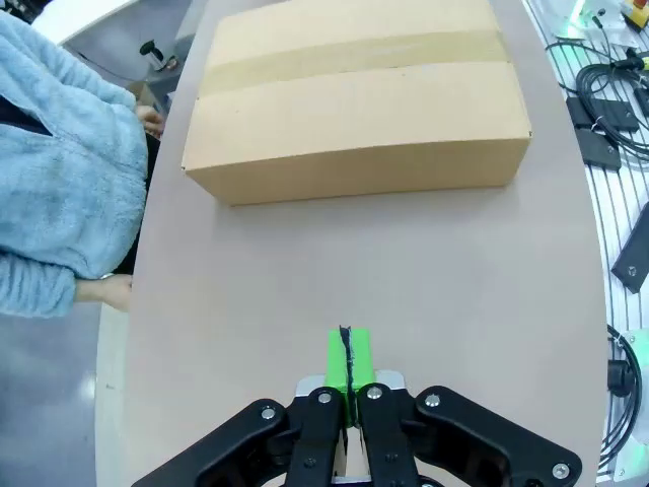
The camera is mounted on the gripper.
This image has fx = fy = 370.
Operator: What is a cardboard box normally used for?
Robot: It is used for packing, storing or shipping things.
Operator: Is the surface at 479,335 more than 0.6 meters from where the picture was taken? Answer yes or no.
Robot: no
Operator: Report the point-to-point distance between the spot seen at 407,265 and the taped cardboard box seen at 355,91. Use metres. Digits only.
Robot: 0.187
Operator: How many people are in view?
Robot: One person.
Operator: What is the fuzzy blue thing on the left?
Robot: It is a jacket or top worn by a person.
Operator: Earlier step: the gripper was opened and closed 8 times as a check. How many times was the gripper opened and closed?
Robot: 8 times.
